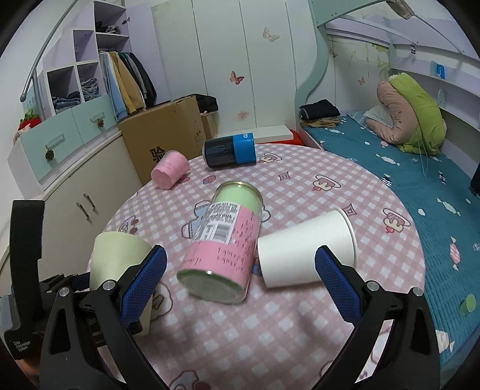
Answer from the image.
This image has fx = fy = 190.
Whats the length of the pink cup at (169, 172)
Tell me briefly. Estimated 89 millimetres.
What's the camera depth reading for the white paper cup at (306, 249)? Tell me briefly. About 151 millimetres.
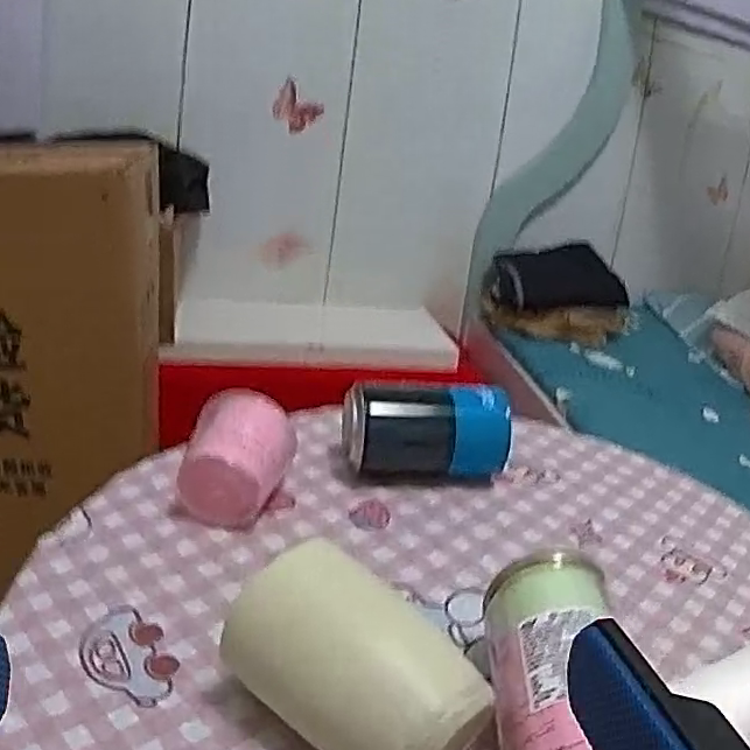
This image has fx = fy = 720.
What's the camera depth reading for the pink cup at (235, 460)? Tell me briefly. About 433 millimetres.
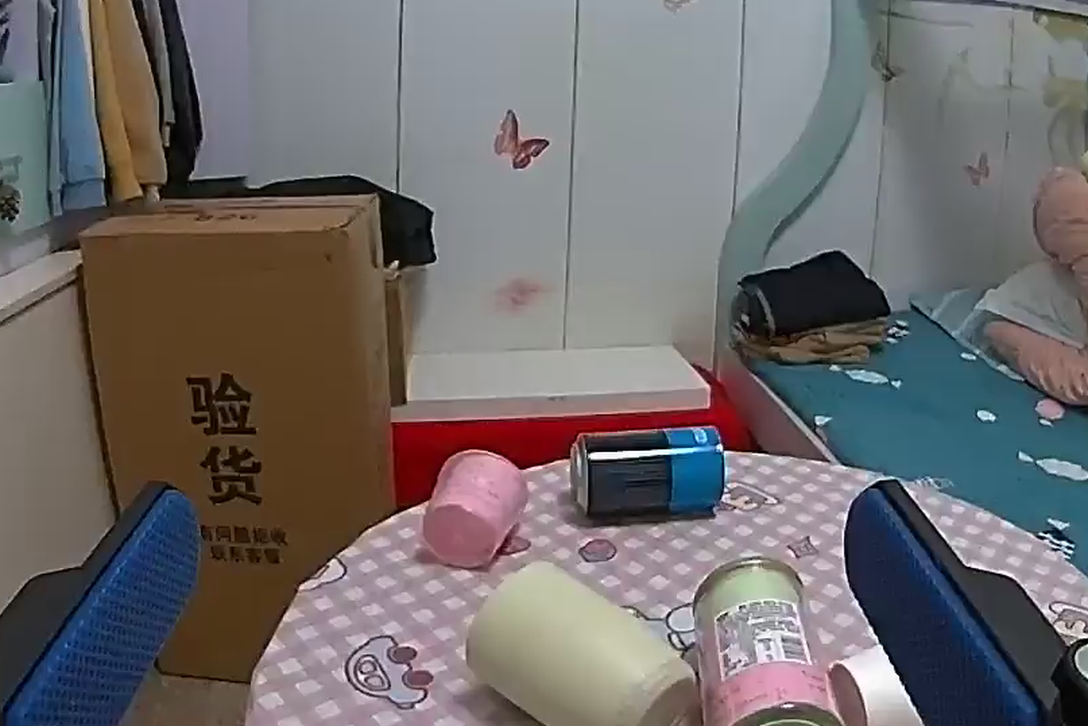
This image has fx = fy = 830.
What's the camera depth reading for the cardboard box? Tell me briefly. About 1210 millimetres.
